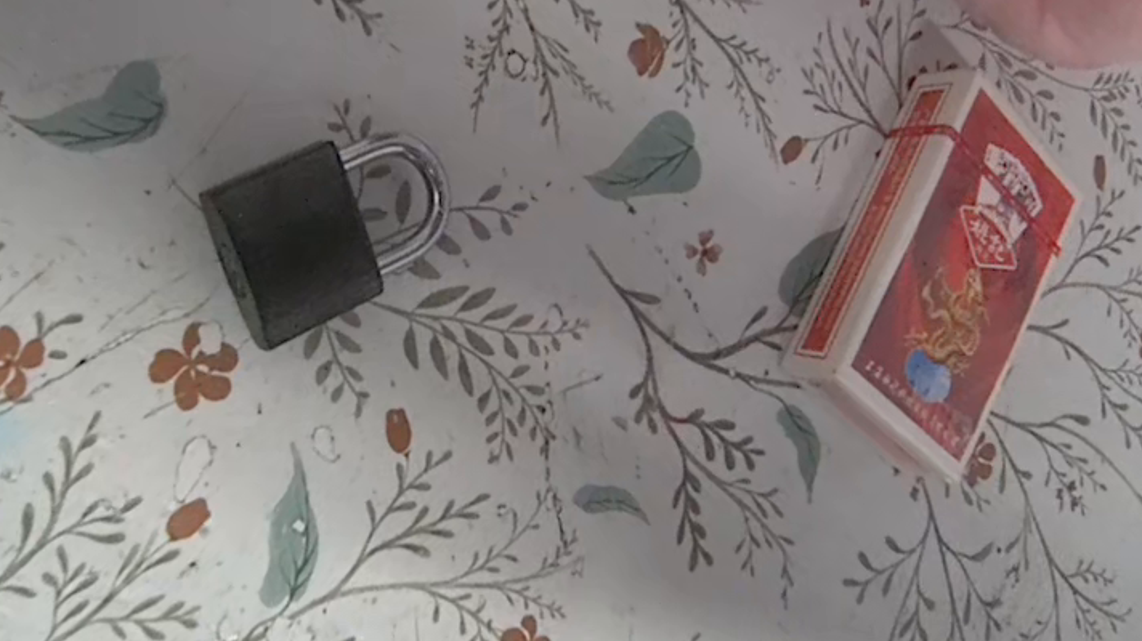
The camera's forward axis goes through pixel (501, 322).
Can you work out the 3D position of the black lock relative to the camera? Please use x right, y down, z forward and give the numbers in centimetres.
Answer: (-2.3, -1.6, 21.3)
